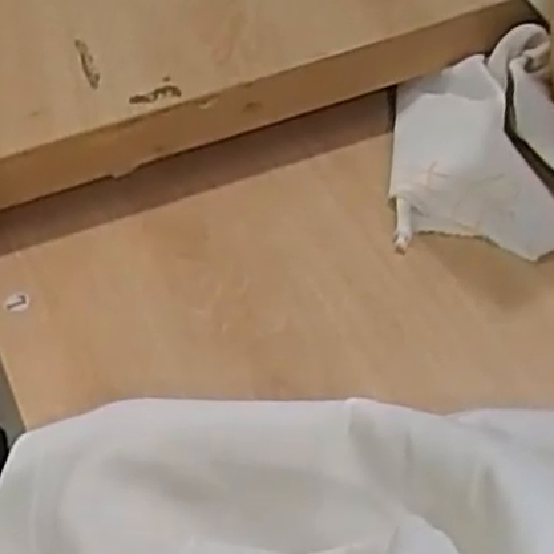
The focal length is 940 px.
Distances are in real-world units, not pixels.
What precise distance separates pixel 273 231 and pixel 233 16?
0.11 m

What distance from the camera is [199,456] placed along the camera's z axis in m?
0.30

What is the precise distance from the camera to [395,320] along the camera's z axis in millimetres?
376

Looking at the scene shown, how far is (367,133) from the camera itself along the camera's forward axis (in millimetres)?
449

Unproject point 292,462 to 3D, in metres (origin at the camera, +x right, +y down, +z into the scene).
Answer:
(0.005, 0.057, 0.286)

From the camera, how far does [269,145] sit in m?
0.45

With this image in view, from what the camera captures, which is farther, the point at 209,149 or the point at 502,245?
the point at 209,149

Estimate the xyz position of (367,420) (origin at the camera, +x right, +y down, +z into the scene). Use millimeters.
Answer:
(27, 43, 277)

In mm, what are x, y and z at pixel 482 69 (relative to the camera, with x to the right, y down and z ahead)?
(94, -94, 436)

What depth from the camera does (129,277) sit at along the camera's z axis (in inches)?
16.38

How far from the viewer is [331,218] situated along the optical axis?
418mm

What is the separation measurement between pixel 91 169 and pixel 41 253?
1.76 inches

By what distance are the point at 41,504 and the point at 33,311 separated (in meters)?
0.11

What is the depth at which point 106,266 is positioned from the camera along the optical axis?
42.4 cm

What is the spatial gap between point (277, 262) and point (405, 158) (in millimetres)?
77

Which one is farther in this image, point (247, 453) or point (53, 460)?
point (53, 460)

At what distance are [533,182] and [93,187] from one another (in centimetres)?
19.8

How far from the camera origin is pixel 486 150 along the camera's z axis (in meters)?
0.42

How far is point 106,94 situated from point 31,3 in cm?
9.5

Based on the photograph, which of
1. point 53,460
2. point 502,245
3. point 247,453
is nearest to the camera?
point 247,453

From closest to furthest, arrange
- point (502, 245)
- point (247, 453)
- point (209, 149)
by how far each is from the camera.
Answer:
point (247, 453) < point (502, 245) < point (209, 149)

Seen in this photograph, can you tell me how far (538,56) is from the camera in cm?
43.2

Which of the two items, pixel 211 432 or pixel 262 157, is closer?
pixel 211 432
